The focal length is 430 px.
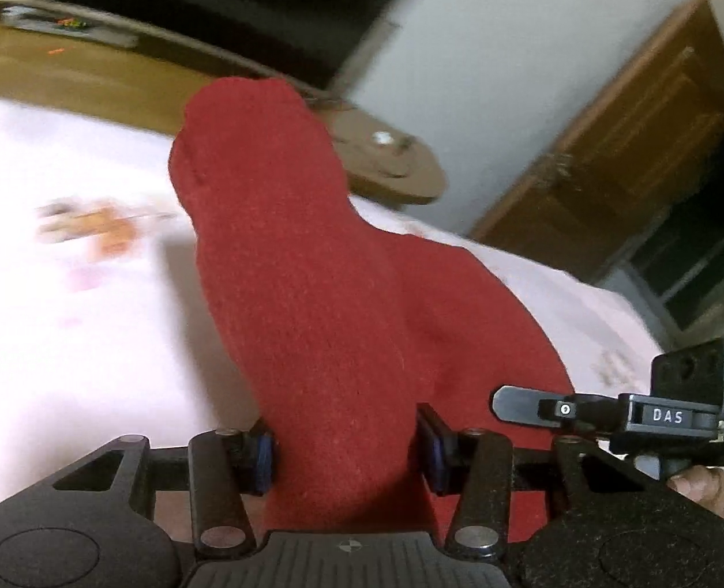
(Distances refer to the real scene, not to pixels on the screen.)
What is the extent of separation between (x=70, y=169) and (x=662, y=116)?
1830mm

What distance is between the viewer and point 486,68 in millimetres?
1103

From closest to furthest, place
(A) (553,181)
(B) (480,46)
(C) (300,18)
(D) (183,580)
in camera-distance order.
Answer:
(D) (183,580) < (C) (300,18) < (B) (480,46) < (A) (553,181)

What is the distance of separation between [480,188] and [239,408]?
4.705ft

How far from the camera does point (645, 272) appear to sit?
275.6 centimetres

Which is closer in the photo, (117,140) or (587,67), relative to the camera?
(117,140)

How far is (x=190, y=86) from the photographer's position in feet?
2.03

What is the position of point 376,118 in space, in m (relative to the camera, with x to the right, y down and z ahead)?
(0.042, -0.489, 1.134)

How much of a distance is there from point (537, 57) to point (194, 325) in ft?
4.30

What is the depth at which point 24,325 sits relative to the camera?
0.17 meters

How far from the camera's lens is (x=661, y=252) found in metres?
2.67

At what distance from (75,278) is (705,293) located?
3.51m

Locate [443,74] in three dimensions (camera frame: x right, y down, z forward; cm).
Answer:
(22.8, -61.5, 108.5)

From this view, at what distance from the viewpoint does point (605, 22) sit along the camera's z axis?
1.03 metres

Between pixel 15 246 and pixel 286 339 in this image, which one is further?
pixel 15 246

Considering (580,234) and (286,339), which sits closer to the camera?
(286,339)

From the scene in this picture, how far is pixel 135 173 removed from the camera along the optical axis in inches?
11.28

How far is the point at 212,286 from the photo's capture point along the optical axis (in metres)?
0.14

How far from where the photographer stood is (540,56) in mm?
1108

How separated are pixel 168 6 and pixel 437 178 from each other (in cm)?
76.4

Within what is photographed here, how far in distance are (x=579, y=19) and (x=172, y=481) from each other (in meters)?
1.48

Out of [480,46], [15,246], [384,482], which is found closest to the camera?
[384,482]

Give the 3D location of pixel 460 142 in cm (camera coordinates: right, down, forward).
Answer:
(31.4, -48.5, 129.9)
